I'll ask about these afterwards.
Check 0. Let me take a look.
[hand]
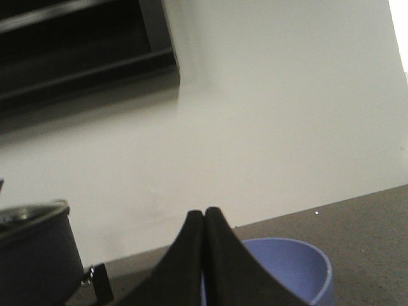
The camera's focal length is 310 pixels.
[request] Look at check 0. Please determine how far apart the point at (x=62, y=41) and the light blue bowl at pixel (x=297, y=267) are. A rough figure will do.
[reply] approximately 53 centimetres
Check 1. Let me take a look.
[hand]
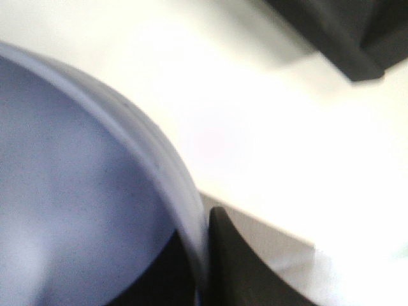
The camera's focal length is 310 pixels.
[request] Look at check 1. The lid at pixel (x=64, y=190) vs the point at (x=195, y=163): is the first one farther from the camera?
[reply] no
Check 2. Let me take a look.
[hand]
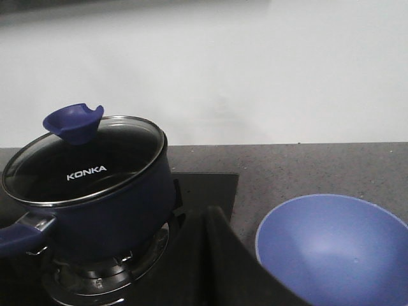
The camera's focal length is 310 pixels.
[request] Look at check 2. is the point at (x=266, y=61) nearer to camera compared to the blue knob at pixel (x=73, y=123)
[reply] no
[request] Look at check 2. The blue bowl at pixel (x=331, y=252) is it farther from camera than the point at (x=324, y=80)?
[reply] no
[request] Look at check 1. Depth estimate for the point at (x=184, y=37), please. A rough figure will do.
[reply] approximately 33 centimetres
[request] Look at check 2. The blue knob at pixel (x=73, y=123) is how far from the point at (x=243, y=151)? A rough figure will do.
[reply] approximately 34 centimetres
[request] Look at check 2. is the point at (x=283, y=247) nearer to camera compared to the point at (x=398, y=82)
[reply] yes
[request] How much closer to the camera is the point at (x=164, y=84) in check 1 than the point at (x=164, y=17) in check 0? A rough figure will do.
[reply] 17 centimetres
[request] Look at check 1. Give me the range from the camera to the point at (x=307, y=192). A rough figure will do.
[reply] approximately 58 centimetres
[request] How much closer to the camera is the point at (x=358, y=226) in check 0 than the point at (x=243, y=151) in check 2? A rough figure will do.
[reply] 12 centimetres
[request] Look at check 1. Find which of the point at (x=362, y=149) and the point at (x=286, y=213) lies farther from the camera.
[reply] the point at (x=286, y=213)
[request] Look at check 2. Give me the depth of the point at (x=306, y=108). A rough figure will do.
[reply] approximately 56 centimetres
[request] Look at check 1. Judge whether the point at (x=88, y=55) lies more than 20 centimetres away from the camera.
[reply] yes
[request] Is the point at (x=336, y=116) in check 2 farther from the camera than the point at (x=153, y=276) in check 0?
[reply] yes
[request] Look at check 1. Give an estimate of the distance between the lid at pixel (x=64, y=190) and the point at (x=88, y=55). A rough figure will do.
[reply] approximately 23 centimetres
